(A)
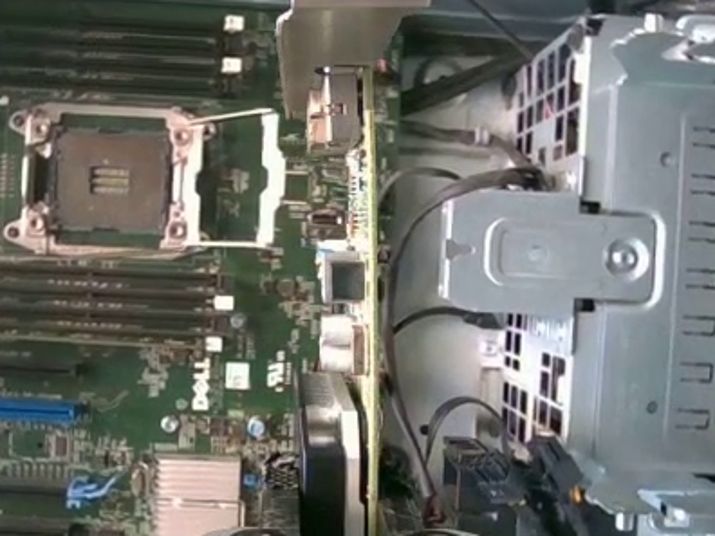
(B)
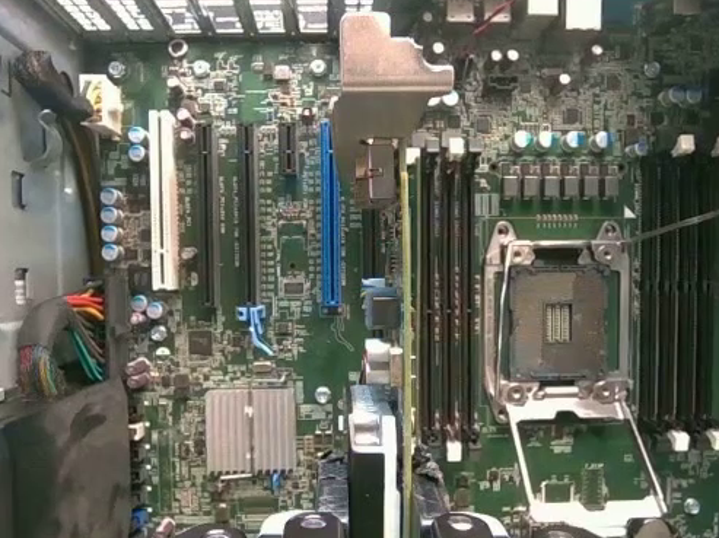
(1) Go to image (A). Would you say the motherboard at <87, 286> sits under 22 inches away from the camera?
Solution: Yes.
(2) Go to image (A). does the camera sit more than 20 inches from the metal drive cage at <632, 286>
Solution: No.
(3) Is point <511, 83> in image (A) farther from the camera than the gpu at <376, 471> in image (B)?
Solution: Yes.
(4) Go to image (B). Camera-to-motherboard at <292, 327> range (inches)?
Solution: 11.4 inches.
